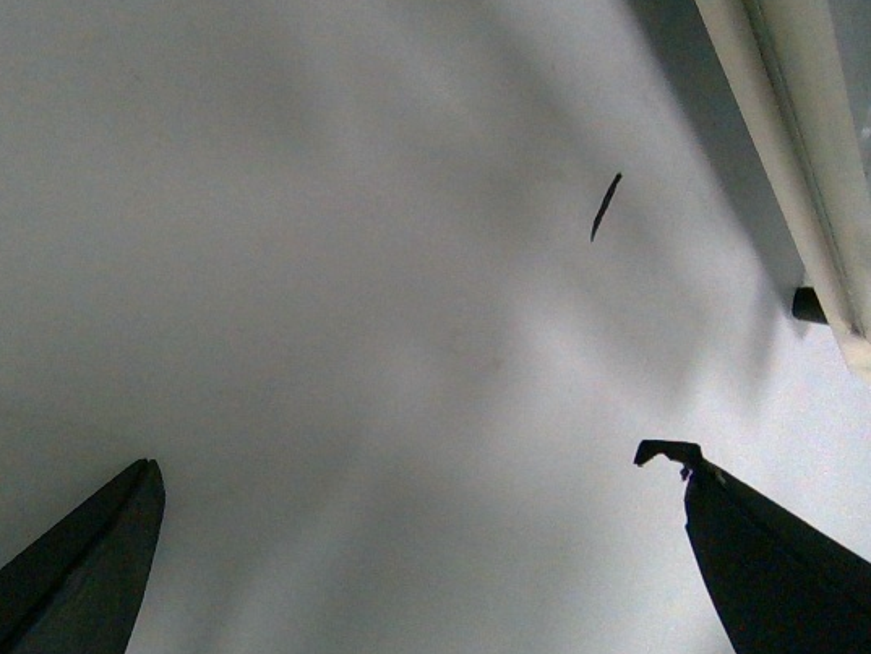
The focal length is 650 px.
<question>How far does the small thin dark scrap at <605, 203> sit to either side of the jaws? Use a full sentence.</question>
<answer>The left-right offset of the small thin dark scrap at <605, 203> with respect to the end effector is 6.3 centimeters to the right.</answer>
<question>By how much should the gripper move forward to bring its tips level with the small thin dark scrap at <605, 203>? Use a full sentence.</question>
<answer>Depth-wise, along the approach, the small thin dark scrap at <605, 203> lies in front of the fingers by 9.7 centimeters.</answer>
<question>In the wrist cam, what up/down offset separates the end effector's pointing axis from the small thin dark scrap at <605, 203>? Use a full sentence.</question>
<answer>In the gripper frame, the vertical correction needed to align with the small thin dark scrap at <605, 203> is 0.9 centimeters up.</answer>
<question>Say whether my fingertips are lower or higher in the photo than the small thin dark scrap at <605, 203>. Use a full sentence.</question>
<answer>In the photo, the fingertips appear lower than the small thin dark scrap at <605, 203>.</answer>
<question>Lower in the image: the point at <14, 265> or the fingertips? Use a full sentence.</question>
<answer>In the image, the fingertips appear lower than the point at <14, 265>.</answer>
